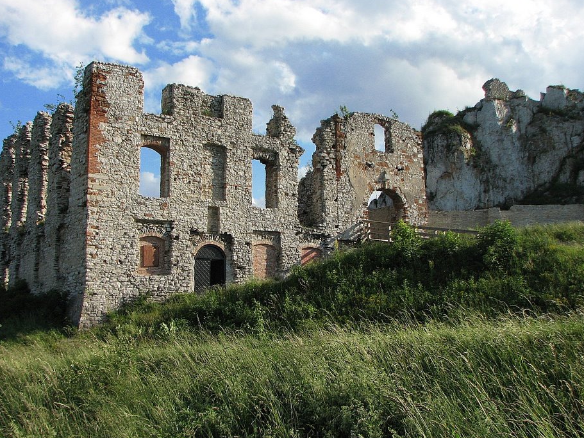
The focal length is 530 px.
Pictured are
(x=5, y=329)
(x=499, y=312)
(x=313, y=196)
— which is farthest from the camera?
(x=313, y=196)

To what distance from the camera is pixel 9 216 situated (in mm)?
24195

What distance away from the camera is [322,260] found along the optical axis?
18.2m

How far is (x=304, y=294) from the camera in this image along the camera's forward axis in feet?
49.5

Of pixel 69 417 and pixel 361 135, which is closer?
pixel 69 417

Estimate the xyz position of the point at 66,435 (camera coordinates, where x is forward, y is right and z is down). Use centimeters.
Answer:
(831, -352, 339)

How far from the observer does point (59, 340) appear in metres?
15.0

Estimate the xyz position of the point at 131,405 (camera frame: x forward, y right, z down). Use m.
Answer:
(8.89, -2.68, 3.12)

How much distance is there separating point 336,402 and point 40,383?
619 centimetres

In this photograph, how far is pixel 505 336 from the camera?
7.81 metres

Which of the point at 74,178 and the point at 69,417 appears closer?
the point at 69,417

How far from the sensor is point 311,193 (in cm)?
2256

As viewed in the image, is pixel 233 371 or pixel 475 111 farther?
pixel 475 111

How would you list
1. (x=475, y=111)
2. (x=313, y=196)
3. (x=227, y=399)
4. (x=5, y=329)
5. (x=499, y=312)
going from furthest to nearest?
(x=475, y=111)
(x=313, y=196)
(x=5, y=329)
(x=499, y=312)
(x=227, y=399)

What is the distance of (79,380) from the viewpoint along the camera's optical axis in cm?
987

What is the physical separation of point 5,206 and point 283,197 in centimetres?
1320

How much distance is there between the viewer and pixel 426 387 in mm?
7200

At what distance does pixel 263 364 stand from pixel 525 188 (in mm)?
38569

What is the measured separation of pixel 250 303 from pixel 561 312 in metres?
8.17

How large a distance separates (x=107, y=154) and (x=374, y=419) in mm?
13848

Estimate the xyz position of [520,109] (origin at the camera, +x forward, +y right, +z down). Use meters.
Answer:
(42.97, 18.50, -8.89)

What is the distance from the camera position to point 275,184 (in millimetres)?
21032

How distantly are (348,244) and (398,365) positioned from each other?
46.8 ft
